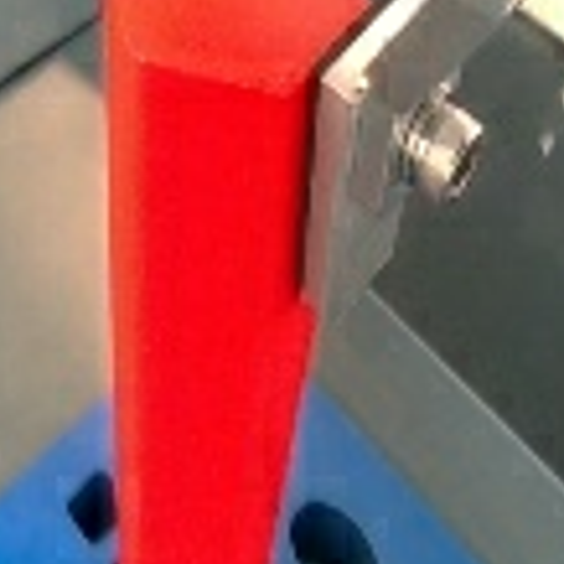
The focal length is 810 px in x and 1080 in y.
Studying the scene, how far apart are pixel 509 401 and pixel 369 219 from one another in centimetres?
36.5

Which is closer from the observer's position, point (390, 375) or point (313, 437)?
point (313, 437)

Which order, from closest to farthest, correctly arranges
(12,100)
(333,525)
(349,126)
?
(349,126) → (333,525) → (12,100)

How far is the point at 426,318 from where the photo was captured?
1.582 feet

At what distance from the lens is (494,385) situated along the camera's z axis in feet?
1.526

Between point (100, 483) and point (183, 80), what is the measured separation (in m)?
0.294

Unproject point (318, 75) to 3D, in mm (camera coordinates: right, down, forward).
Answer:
(5, -20, 109)

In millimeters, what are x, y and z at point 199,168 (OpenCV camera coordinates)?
(-12, -12, 112)

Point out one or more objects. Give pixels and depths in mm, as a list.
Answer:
- block (38, 545): 349 mm

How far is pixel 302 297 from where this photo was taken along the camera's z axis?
129 mm

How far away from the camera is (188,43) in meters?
0.107

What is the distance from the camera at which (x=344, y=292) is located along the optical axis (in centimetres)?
12.4

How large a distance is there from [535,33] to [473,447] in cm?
17.7

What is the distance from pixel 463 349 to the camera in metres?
0.471

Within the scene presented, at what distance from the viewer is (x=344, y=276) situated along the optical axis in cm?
12.3

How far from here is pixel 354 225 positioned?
11.8 cm

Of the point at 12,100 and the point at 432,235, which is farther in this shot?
the point at 12,100

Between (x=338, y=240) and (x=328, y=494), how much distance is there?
0.273 meters
